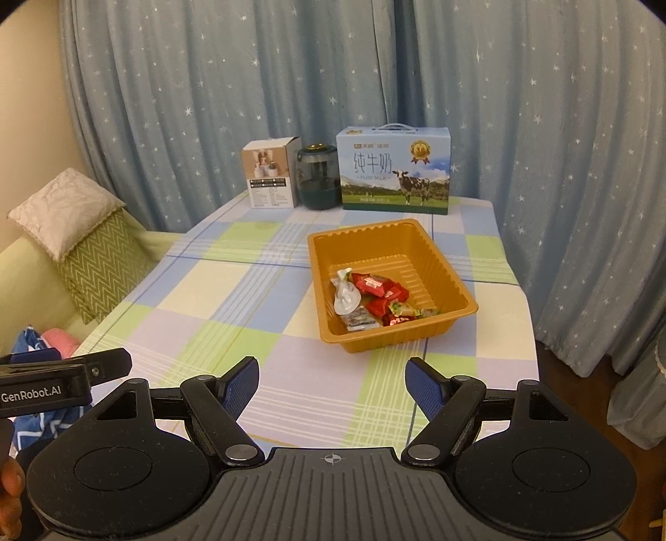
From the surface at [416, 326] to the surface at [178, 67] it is 1177 mm.
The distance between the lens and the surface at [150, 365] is 449 mm.
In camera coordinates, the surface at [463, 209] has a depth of 759 mm.
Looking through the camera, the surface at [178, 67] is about 830 mm away.
